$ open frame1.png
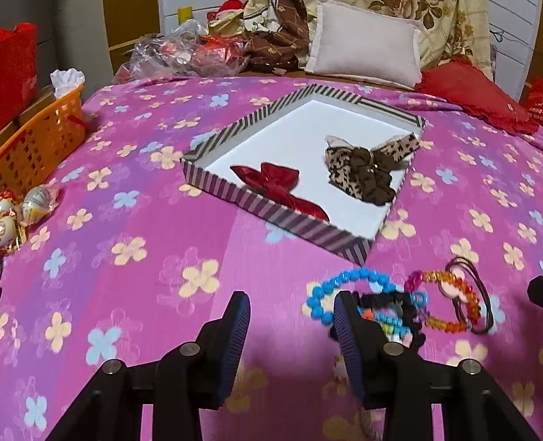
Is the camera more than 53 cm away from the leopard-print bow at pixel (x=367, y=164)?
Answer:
No
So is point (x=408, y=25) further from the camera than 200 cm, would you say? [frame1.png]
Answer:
No
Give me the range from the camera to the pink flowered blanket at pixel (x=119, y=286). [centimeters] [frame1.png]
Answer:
21.6 cm
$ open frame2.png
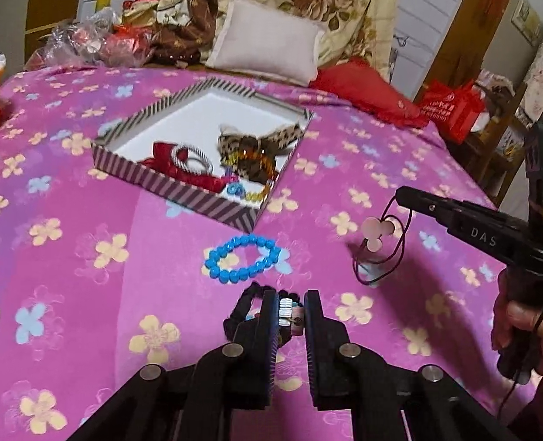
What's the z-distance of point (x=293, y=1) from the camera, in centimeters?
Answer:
81.5 cm
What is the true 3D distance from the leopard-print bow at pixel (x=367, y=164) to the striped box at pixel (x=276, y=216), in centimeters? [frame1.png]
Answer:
13.6 cm
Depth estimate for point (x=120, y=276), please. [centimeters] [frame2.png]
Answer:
20.4 cm
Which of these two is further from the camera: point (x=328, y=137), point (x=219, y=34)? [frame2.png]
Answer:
Point (x=219, y=34)
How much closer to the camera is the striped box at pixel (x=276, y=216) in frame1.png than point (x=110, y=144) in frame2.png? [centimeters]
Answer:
4.6 cm
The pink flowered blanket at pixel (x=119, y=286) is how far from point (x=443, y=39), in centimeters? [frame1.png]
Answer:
118.0 cm
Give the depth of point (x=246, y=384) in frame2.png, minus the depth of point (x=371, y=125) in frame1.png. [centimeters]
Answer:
-35.4 cm
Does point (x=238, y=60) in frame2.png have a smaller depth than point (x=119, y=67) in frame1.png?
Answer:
Yes
